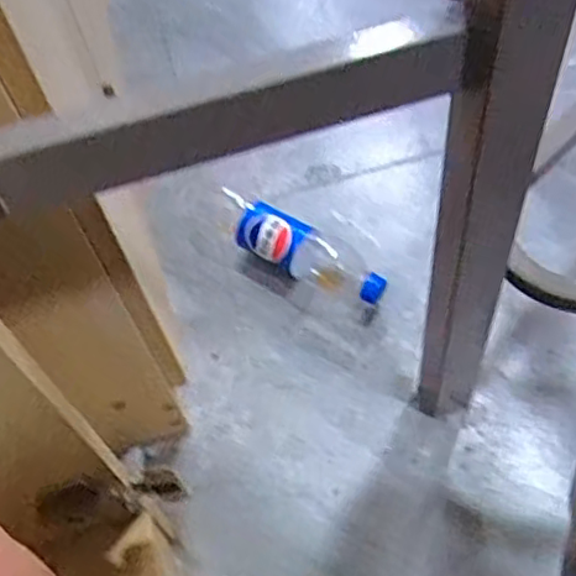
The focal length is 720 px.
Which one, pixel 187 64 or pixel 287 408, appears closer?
pixel 287 408

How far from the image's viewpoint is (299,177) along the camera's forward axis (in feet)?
2.888

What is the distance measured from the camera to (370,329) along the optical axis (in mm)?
748

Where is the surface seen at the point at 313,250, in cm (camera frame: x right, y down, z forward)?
(2.7, -4.0, 76.2)

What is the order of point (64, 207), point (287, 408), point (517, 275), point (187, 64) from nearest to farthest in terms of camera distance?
point (64, 207)
point (517, 275)
point (287, 408)
point (187, 64)

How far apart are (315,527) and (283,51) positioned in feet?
2.158

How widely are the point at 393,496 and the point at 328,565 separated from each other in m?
0.083

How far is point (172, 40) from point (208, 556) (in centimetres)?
71.5

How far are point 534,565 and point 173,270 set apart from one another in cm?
46.3

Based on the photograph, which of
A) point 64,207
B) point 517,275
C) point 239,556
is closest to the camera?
point 64,207

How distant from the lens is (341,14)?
1.038m

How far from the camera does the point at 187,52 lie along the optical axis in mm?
1019

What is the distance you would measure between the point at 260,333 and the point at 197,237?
0.144m

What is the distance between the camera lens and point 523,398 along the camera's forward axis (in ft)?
2.261

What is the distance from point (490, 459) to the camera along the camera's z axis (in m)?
0.666

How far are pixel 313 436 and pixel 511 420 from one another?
18.8cm

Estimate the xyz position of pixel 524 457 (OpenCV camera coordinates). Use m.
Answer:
(0.217, 0.156, 0.663)

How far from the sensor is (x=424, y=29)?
3.313 feet

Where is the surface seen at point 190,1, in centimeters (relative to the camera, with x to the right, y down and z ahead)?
(-14.4, -42.5, 104.8)

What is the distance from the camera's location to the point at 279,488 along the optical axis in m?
0.672

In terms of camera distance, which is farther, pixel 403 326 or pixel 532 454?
pixel 403 326

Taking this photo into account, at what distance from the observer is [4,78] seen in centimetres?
34.4

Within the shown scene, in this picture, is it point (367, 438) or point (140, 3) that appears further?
point (140, 3)
